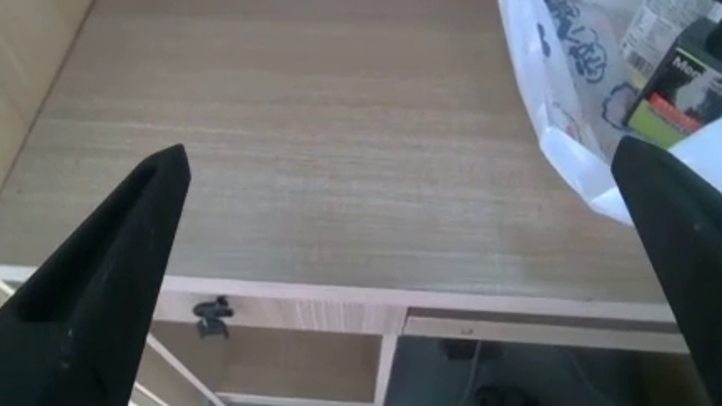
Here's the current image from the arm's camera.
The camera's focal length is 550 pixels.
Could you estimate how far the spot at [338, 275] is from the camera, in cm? 37.0
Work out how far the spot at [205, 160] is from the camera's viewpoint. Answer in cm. 41.6
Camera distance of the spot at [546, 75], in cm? 36.7
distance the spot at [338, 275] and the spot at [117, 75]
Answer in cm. 26.2
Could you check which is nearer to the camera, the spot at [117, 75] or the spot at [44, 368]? spot at [44, 368]
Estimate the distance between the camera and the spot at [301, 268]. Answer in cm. 37.2
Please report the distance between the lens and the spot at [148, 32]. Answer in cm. 48.7
